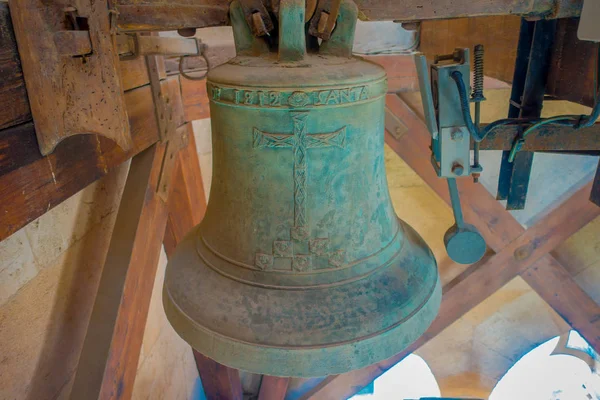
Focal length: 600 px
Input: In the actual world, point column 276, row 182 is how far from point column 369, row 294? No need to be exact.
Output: 0.3 m.
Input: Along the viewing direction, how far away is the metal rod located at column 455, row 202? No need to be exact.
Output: 1.7 m.
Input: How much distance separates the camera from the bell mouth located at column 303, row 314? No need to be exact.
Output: 1.3 m.
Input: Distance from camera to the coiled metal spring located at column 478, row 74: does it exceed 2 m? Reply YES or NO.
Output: NO.
